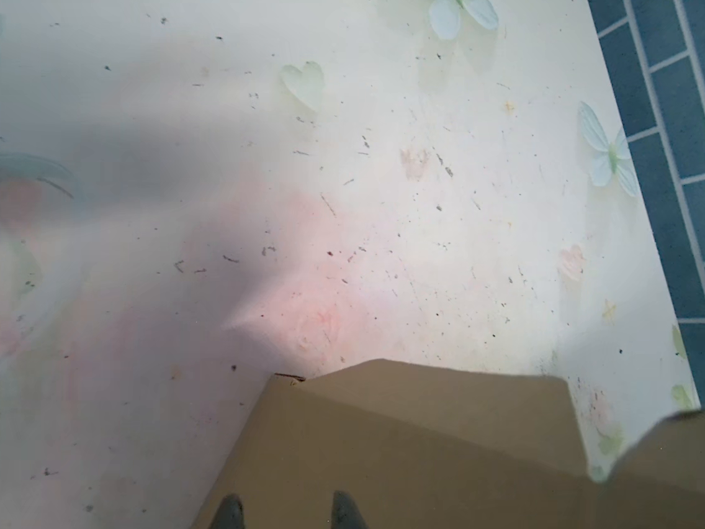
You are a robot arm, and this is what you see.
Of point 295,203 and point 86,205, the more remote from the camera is point 295,203.
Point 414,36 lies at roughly 35.8 centimetres from the camera.
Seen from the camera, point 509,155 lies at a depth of 40.6 centimetres.
